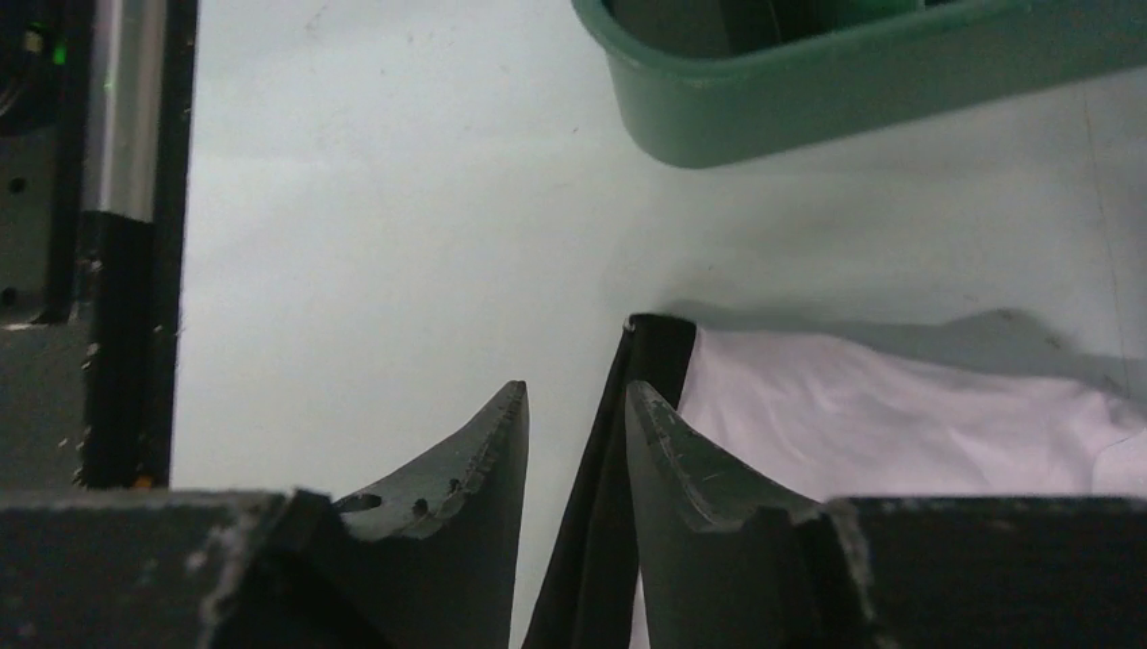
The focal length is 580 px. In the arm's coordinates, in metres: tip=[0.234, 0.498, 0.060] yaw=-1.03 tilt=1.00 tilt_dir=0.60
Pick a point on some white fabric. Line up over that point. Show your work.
White fabric: pixel (850, 419)
Where the gripper would land: (589, 394)
Error right in the image ≈ 0.081 m
Error up in the image ≈ -0.008 m
Image right, in the arm's axes = (cos(yaw), sin(yaw)) = (cos(-1.03), sin(-1.03)) = (0.515, -0.857)
Image up, in the arm's axes = (-sin(yaw), cos(yaw)) = (0.857, 0.515)
Move = error right × image right + error up × image up = 0.081 × (0.515, -0.857) + (-0.008) × (0.857, 0.515) = (0.035, -0.074) m
Target = tip + move = (0.234, 0.498) + (0.035, -0.074) = (0.269, 0.424) m
Length of the move = √(0.035² + (-0.074)²) = 0.082 m
Already lined up (within 0.02 m)? 0.082 ≥ 0.02, so no
